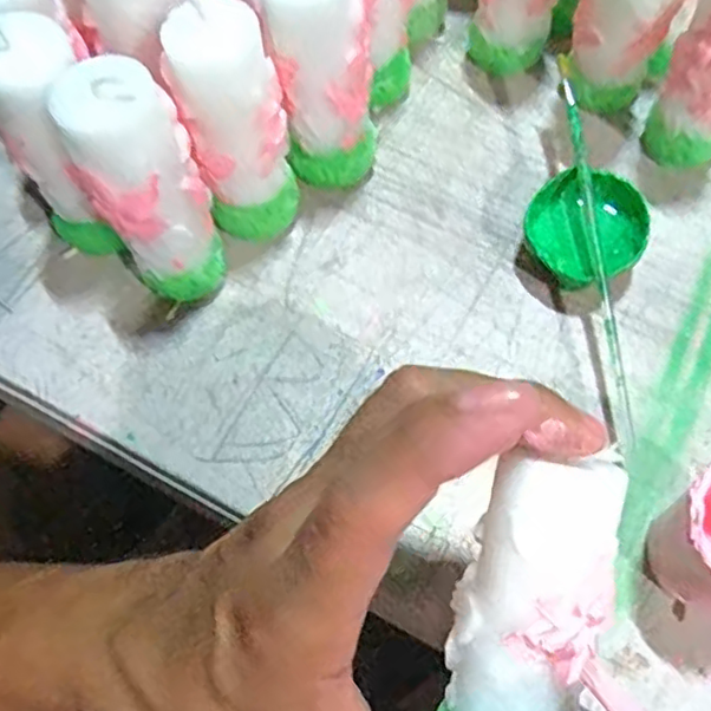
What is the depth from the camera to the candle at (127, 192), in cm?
30.2
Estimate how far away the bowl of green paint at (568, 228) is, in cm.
34.4
